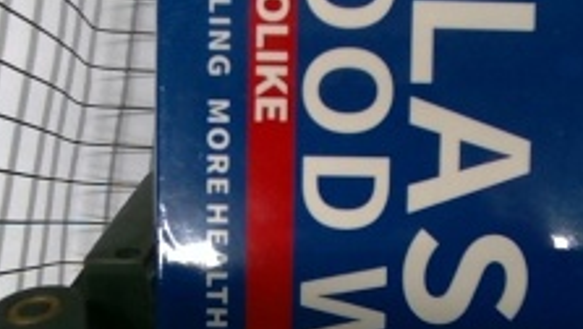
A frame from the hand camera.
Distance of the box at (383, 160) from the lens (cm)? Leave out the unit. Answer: 5.6
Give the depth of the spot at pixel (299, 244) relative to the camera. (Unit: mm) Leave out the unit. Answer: 57
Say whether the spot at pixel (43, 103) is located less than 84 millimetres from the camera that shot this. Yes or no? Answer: no
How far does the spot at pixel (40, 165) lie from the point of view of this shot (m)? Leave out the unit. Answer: 0.196
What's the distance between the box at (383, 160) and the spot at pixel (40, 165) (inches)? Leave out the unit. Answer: 6.6
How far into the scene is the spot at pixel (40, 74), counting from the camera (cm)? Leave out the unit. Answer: 20.0
